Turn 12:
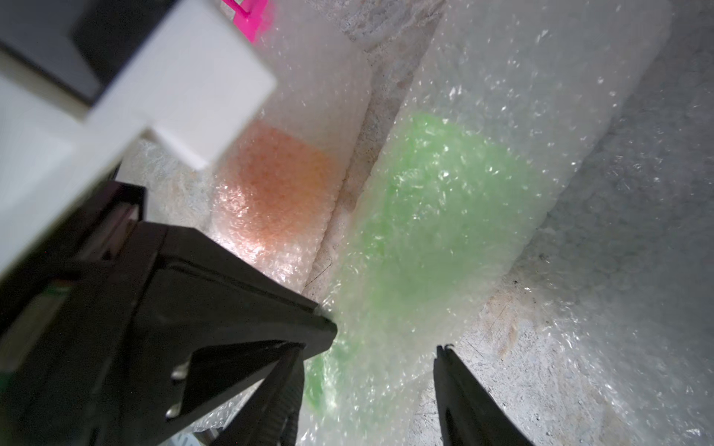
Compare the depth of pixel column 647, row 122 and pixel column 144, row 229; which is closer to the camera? pixel column 144, row 229
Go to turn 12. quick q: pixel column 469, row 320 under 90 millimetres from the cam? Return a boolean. false
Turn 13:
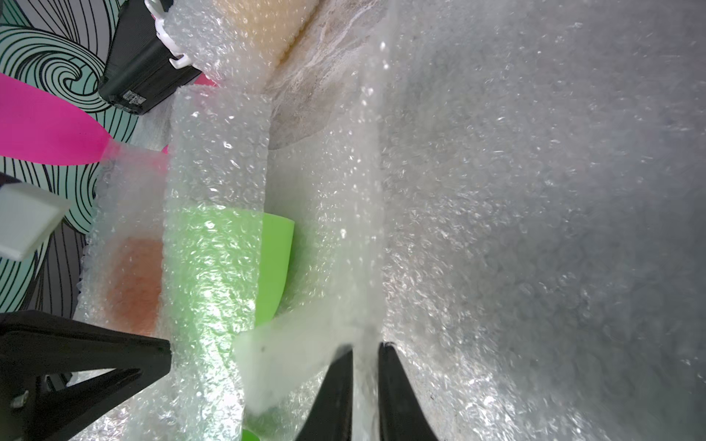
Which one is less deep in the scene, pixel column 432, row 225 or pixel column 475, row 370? pixel column 475, row 370
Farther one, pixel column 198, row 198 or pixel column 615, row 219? pixel column 198, row 198
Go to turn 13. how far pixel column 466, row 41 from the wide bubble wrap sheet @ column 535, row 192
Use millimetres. 118
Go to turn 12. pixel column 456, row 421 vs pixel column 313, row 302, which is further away pixel column 313, row 302
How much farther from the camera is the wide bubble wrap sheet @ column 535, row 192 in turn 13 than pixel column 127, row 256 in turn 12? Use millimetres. 68
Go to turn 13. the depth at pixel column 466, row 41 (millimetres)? 184
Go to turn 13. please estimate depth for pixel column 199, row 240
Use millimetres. 154
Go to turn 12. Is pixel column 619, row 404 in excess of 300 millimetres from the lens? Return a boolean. false
